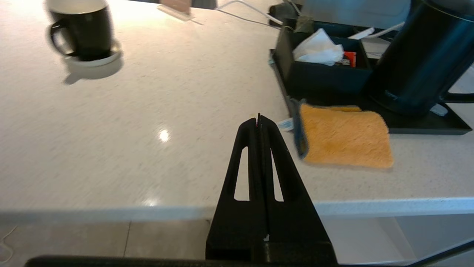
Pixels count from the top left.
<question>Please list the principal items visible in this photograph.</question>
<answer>A dark mug on a white base, a folded orange cloth, a black tray, a black box with packets, and a large dark vessel with a handle are visible on a pale countertop.</answer>
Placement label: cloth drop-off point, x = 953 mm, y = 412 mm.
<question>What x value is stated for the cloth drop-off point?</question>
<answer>953 mm</answer>
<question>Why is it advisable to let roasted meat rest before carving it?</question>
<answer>Resting allows the meat to retain more of its juices when it is carved.</answer>
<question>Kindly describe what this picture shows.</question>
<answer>The picture shows a black gripper extending toward a light countertop on which a dark mug, an orange cloth, and a black tray holding several items are arranged.</answer>
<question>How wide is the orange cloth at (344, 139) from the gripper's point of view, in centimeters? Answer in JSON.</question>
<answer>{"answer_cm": 15.9}</answer>
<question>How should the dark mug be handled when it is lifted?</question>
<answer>It should be grasped securely by its handle and kept upright in case it contains liquid.</answer>
